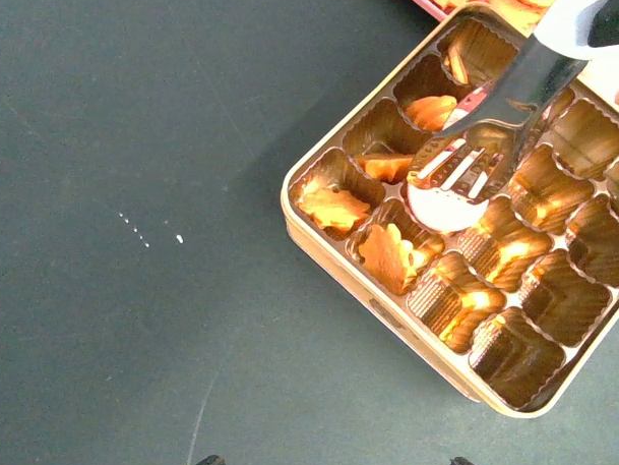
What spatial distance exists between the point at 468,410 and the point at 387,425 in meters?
0.051

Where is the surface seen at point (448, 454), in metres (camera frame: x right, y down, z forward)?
(0.084, 0.134, 0.259)

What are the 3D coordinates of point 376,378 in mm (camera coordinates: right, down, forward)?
(41, 89, 269)

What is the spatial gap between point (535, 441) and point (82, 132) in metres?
0.351

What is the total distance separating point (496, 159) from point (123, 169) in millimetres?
230

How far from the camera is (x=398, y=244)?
0.242 metres

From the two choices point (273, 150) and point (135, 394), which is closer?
point (135, 394)

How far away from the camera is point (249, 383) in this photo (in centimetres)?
26.8

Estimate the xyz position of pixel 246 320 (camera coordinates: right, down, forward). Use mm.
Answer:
(-39, 54, 277)

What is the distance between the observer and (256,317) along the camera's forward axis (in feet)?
0.909

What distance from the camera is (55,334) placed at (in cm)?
27.5

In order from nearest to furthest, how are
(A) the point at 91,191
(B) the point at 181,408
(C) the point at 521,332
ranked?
(C) the point at 521,332, (B) the point at 181,408, (A) the point at 91,191

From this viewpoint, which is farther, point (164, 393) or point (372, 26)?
point (372, 26)

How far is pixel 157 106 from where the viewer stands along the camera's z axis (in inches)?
12.12

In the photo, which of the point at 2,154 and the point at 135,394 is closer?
the point at 135,394

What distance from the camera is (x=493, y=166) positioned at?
0.664ft

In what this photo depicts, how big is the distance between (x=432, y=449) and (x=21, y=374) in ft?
0.817

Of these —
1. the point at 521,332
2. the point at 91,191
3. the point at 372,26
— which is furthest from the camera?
the point at 372,26

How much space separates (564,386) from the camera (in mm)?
214

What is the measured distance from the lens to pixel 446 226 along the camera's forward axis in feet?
0.777

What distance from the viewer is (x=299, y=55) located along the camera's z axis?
1.040ft

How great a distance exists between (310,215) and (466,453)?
0.172 meters
